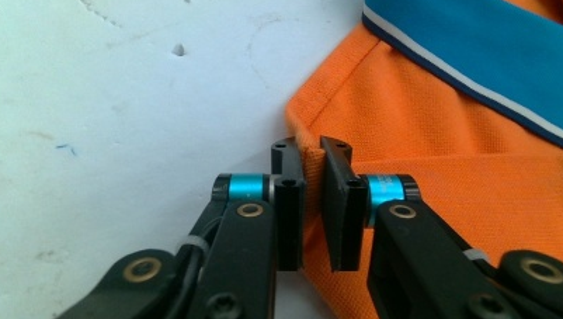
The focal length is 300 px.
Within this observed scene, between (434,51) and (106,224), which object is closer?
(106,224)

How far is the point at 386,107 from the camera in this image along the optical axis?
0.123 m

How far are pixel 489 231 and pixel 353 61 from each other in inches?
3.33

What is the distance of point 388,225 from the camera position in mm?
67

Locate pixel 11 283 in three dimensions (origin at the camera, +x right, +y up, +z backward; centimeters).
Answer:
(-7.4, -3.4, -8.3)

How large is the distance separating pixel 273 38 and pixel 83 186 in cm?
10.0

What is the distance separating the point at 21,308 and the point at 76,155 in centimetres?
4.6

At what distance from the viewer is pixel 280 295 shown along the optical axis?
0.095m

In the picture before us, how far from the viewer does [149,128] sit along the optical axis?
0.111m

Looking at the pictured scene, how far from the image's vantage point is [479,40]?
14.3 cm

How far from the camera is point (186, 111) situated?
0.383 ft

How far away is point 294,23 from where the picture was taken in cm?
15.0

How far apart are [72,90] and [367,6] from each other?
132 millimetres

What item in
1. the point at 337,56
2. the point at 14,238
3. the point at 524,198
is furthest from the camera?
the point at 337,56

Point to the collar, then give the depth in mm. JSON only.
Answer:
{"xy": [476, 49], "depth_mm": 142}

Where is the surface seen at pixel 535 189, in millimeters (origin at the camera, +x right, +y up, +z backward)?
(95, -11, -112)

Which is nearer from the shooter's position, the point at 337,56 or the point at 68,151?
the point at 68,151

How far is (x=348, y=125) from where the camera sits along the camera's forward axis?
4.57 inches
